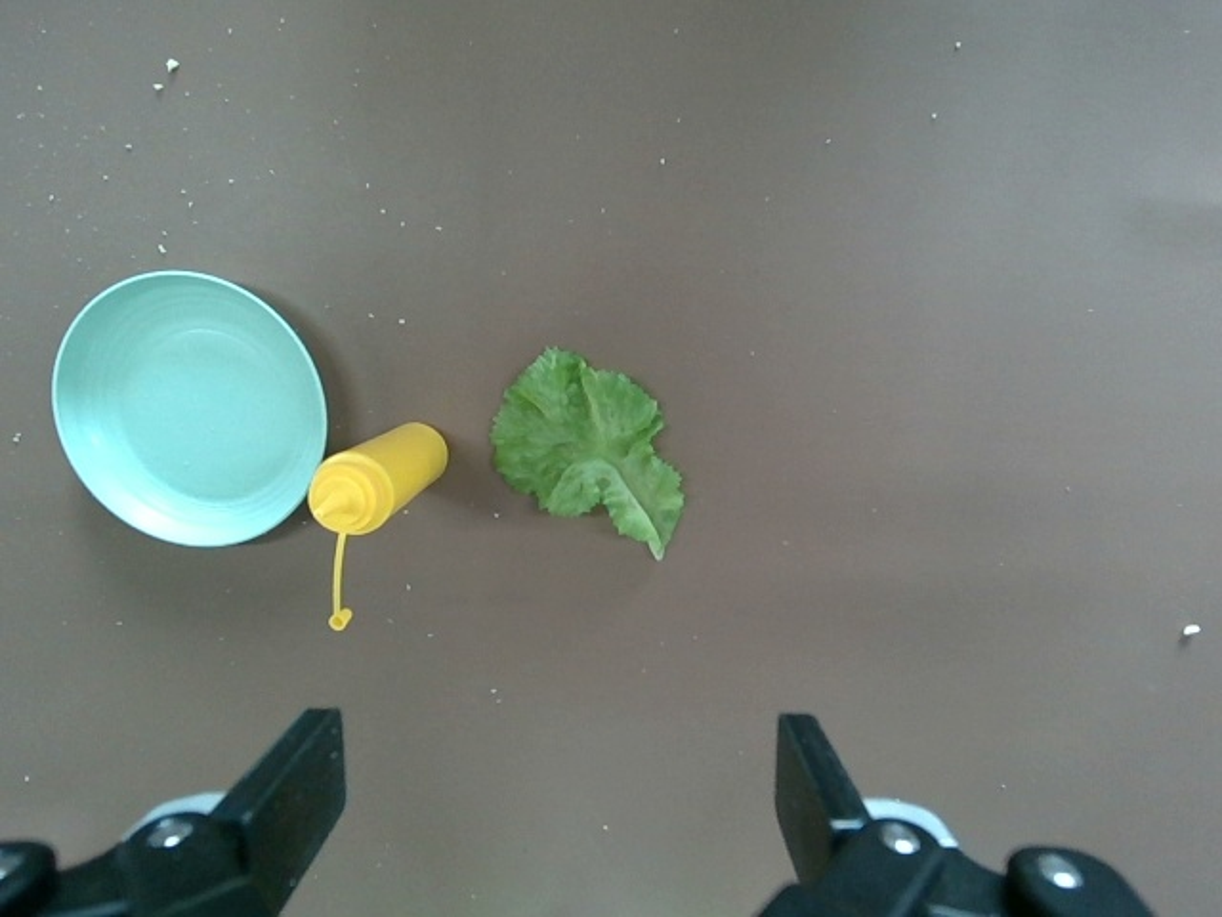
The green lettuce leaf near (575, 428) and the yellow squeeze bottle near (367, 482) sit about 17.5 centimeters from each other.
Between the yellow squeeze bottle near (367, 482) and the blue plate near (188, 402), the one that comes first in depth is the yellow squeeze bottle.
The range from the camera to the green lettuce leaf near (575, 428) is 53.9 centimeters.
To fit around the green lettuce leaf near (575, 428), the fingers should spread 14.3 centimeters.
